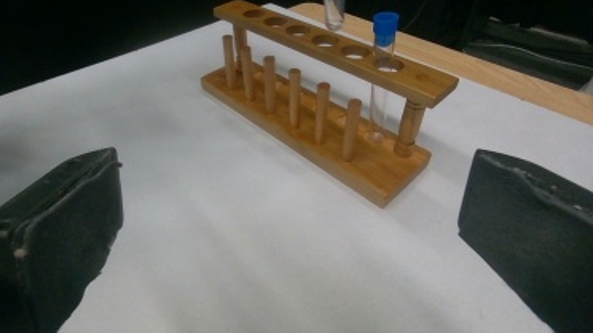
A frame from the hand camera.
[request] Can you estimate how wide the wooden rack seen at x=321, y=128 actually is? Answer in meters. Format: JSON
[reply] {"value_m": 0.105}
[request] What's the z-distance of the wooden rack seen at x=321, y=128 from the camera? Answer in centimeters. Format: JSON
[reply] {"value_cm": 28.9}
